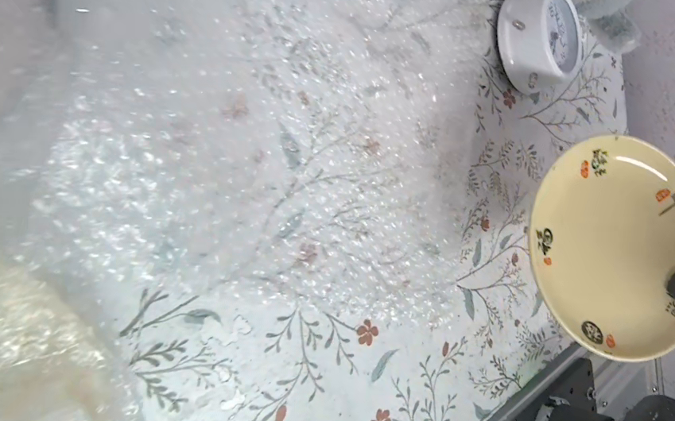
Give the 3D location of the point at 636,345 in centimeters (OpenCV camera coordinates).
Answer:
(21.4, 9.1, 35.1)

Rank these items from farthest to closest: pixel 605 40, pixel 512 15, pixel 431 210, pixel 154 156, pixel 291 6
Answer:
pixel 605 40
pixel 512 15
pixel 431 210
pixel 291 6
pixel 154 156

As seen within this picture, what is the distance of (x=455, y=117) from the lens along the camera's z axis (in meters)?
0.418

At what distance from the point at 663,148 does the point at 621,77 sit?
119 mm

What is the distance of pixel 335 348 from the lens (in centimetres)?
35.3

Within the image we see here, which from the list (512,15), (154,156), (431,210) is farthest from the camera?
(512,15)

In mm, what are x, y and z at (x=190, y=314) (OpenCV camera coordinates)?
(-74, 51, 297)

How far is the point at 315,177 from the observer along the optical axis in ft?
1.119

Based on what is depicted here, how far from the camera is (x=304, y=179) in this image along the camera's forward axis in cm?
33.7

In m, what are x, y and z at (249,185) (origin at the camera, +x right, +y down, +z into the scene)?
(-0.047, -0.013, 0.316)

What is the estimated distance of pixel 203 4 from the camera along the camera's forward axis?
0.301 m

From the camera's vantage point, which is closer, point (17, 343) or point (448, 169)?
point (17, 343)

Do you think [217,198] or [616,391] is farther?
[616,391]

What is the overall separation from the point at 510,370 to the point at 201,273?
0.296 m

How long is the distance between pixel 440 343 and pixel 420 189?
0.116 m

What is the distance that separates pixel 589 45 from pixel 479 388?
1.231 feet

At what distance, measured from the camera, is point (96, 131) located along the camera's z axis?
271 mm

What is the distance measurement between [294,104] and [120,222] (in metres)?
0.115

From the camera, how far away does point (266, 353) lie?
0.323 meters

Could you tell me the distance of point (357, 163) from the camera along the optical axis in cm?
36.1

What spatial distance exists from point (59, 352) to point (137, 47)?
0.138m

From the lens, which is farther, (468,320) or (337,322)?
(468,320)

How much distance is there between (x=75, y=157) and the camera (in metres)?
0.266
